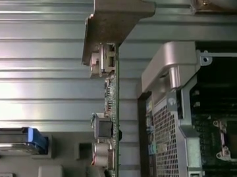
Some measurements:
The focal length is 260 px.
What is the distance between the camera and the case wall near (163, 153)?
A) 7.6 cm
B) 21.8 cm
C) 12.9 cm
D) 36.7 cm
D) 36.7 cm
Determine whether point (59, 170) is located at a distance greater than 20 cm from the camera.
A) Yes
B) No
A) Yes
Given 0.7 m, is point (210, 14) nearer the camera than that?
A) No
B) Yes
B) Yes
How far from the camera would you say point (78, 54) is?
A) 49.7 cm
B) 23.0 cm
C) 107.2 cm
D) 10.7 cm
A) 49.7 cm
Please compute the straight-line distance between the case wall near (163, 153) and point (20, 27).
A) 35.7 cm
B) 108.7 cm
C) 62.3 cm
A) 35.7 cm
